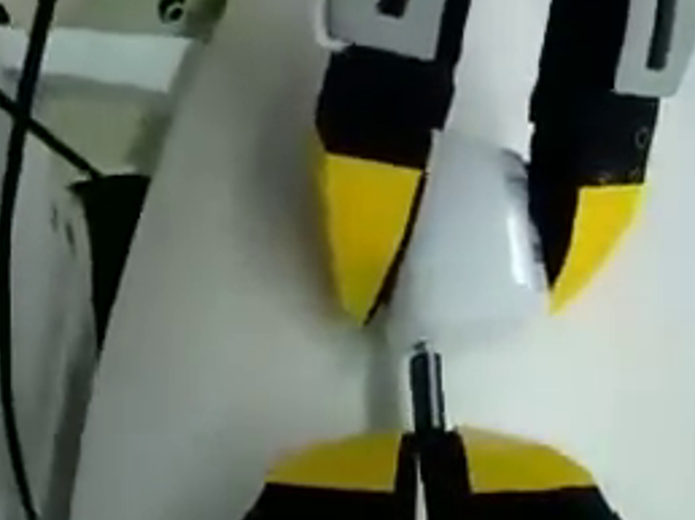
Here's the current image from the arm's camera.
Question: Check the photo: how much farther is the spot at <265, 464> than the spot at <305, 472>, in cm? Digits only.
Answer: 4.1

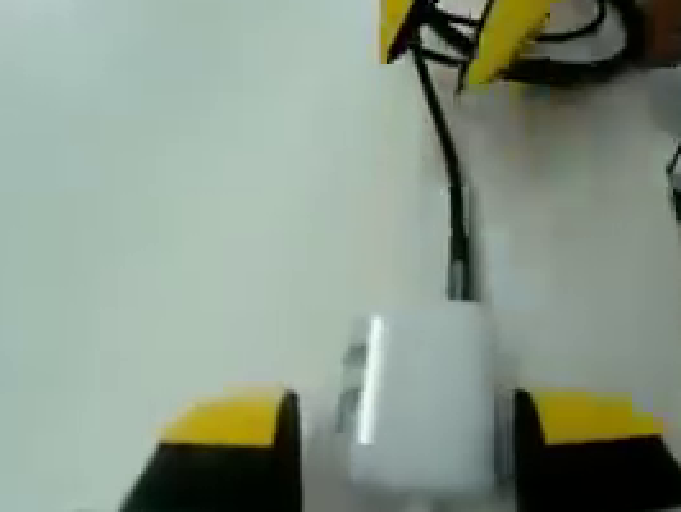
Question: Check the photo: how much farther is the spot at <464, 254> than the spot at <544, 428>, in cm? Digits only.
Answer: 7.7

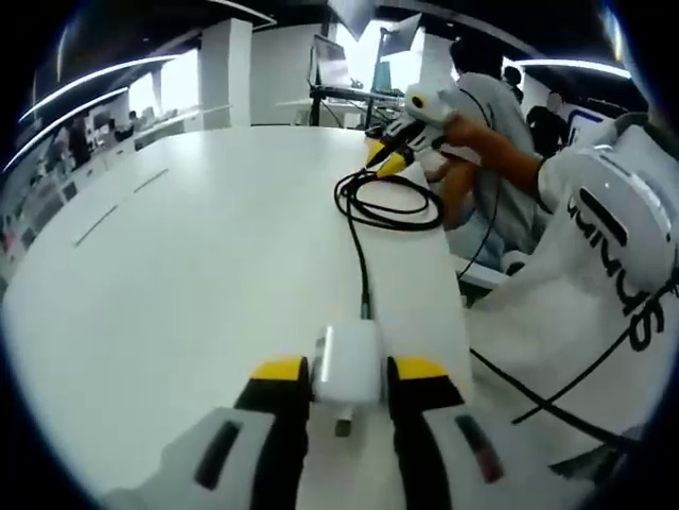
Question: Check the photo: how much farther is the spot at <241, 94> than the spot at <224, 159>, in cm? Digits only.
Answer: 288.7

